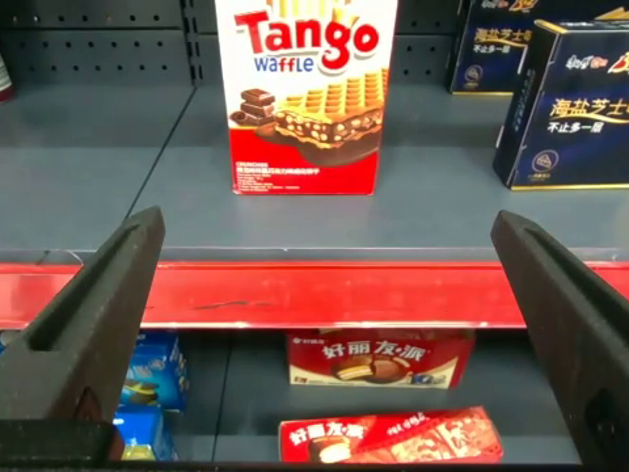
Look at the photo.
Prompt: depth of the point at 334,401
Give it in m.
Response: 0.602m

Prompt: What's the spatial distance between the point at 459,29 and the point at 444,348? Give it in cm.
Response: 38.4cm

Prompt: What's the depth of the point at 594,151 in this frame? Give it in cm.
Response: 28.6cm

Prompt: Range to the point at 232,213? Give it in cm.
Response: 27.5cm

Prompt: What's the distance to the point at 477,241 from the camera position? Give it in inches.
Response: 10.0in

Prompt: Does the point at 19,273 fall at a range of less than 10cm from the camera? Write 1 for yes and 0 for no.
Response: 0

